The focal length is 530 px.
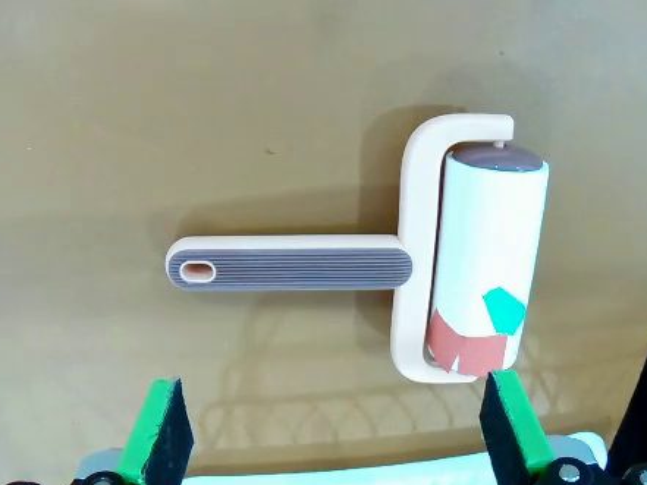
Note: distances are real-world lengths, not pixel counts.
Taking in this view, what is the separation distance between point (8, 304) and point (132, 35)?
0.514 ft

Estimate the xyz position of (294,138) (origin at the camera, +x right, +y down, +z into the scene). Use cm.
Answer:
(-1.3, -4.7, 23.9)

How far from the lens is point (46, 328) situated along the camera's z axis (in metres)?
0.261

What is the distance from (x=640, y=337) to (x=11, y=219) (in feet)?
1.275

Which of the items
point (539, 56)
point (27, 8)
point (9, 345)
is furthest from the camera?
point (9, 345)

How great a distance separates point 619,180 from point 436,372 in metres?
0.149

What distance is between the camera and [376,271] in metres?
0.238

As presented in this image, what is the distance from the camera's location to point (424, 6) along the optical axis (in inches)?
8.73

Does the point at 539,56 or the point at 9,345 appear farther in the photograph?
the point at 9,345

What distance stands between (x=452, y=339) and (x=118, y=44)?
0.205 metres

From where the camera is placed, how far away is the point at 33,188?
0.231 m

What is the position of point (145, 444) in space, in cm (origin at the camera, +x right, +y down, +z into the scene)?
(-4.1, 4.7, 11.3)

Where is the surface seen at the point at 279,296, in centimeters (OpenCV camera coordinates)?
(-2.2, 2.8, 26.9)

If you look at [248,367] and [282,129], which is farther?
[248,367]

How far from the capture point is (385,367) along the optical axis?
0.294 meters

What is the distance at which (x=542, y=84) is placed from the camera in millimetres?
241

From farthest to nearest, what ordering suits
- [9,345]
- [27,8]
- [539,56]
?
[9,345], [539,56], [27,8]

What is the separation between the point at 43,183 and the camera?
23.1 centimetres

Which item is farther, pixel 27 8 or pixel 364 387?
pixel 364 387

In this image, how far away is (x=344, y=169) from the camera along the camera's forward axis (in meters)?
0.248

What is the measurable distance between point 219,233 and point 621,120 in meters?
0.221

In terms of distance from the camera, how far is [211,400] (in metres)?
0.290

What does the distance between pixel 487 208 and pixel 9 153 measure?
224 mm
